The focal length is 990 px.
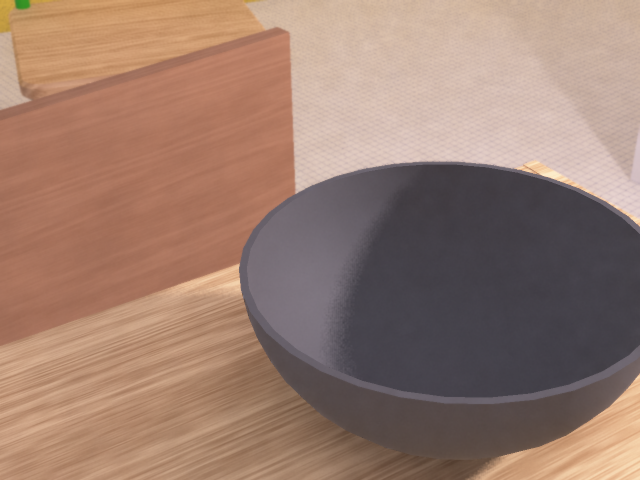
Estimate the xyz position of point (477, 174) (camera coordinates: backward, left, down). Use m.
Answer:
(-0.439, -0.070, -0.029)

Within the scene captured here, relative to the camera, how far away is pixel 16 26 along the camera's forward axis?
71.62 inches

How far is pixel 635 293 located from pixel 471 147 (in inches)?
79.53

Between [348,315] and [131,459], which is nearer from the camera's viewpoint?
[131,459]

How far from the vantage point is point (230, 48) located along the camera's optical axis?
952 millimetres

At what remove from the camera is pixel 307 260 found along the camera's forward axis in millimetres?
425

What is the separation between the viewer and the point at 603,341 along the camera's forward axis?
0.393 meters

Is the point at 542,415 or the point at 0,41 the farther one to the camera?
the point at 0,41

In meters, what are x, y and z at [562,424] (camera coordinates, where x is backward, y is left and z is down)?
(-0.325, -0.079, 0.060)

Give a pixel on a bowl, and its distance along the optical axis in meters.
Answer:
(448,305), 0.441 meters

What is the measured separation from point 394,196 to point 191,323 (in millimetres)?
107

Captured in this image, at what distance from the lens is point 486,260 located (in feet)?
1.454

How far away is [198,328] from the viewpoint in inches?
17.43

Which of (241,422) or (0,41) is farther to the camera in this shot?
(0,41)

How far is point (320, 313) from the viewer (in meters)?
0.421

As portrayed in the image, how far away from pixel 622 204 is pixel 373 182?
1813 millimetres

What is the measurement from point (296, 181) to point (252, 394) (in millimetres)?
1859

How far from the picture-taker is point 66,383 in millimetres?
413
